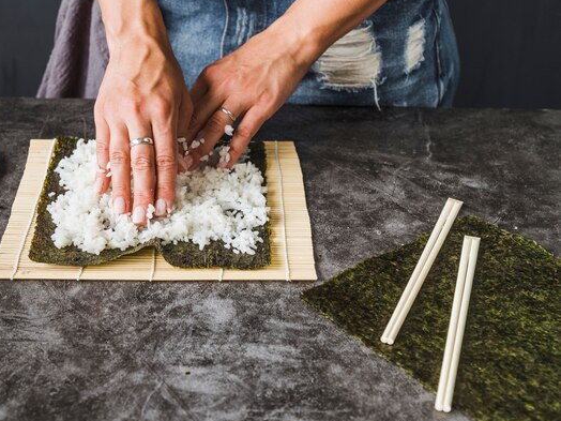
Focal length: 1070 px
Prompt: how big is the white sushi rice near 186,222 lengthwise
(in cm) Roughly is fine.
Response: 20 centimetres

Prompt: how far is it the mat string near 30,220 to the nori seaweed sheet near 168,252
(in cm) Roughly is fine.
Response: 14 centimetres

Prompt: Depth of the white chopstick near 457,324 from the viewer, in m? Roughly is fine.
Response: 0.82 metres

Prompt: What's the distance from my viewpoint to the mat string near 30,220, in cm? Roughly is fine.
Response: 95 centimetres

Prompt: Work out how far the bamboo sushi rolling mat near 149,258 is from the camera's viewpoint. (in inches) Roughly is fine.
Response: 36 inches

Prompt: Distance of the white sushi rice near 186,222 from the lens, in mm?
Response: 921 millimetres

